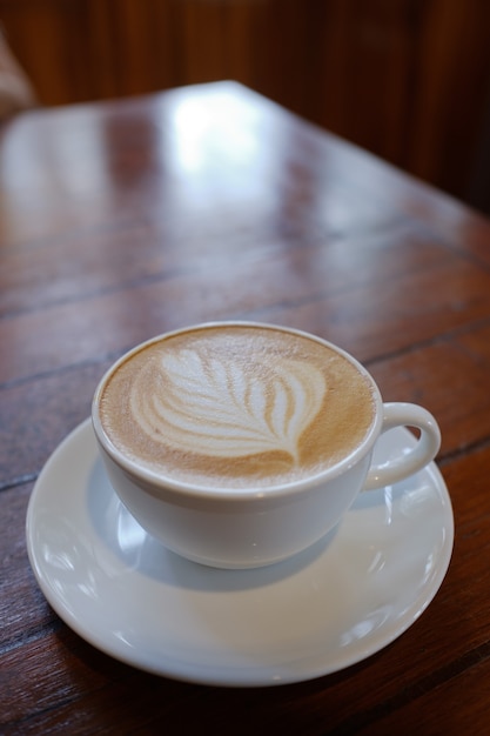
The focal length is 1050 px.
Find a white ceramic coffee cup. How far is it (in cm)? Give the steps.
Position in the image: (261, 508)
Edge pixels: (132, 513), (433, 459)
Size in the image = √((433 − 132)² + (513 − 459)²) = 306 px
Real size ≈ 10.3 cm
Distance from the camera = focal length × real size ÷ size in the image = 1050 × 10.3 ÷ 306 = 35.3 cm
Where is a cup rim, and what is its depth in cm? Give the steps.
Position in the image: (233, 492)
Edge pixels: (94, 430), (381, 423)
Size in the image = √((381 − 94)² + (430 − 423)²) = 287 px
Real size ≈ 9.4 cm
Distance from the camera = focal length × real size ÷ size in the image = 1050 × 9.4 ÷ 287 = 34.4 cm
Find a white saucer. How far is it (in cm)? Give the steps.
Position in the image: (235, 603)
Edge pixels: (34, 571), (436, 586)
Size in the image = √((436 − 34)² + (586 − 571)²) = 402 px
Real size ≈ 14.1 cm
Distance from the camera = focal length × real size ÷ size in the image = 1050 × 14.1 ÷ 402 = 36.8 cm
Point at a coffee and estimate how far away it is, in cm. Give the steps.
Position in the image: (236, 406)
Edge pixels: (100, 406), (375, 408)
Size in the image = √((375 − 100)² + (408 − 406)²) = 275 px
Real size ≈ 9.9 cm
Distance from the camera = focal length × real size ÷ size in the image = 1050 × 9.9 ÷ 275 = 37.8 cm
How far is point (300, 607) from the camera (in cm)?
36.2
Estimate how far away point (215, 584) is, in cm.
37.1
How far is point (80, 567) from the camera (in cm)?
37.5
